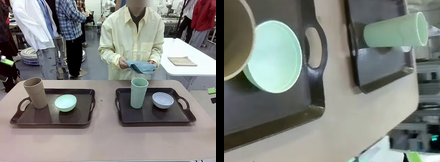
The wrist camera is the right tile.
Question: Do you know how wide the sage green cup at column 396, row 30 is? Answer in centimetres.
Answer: 7.6 centimetres.

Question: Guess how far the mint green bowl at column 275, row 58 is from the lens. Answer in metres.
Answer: 0.417 metres.

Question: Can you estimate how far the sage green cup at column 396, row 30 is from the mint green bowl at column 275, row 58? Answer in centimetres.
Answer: 36.0 centimetres.

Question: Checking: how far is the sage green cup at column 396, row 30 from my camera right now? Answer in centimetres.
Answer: 65.2 centimetres.

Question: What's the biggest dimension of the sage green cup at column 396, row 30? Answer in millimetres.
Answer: 180 millimetres.

